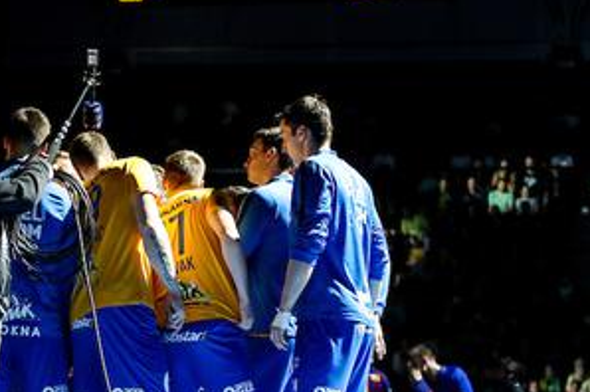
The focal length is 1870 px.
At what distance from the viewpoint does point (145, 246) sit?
9.06m

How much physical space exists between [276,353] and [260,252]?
519 mm

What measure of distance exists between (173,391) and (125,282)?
0.58m

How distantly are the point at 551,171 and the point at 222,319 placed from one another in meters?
18.2

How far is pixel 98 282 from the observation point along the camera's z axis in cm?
925

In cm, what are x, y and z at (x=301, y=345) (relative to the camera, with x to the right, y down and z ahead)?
(3, 72, 909)

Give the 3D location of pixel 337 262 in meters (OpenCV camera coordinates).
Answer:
(0.20, 0.32, 9.12)

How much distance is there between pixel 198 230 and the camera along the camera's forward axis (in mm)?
9501

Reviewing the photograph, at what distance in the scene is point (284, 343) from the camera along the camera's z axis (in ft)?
29.3

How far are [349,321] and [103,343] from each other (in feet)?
3.93

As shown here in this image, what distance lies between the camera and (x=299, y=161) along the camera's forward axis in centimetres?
926

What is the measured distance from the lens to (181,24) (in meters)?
26.7

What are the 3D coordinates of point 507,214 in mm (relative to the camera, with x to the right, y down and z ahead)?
(2955, 258, 26342)

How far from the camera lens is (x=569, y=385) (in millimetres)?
22928

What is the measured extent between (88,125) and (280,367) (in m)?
1.70

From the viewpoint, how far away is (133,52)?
26.3 metres

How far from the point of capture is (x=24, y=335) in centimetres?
924

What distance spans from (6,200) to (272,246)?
5.65 feet
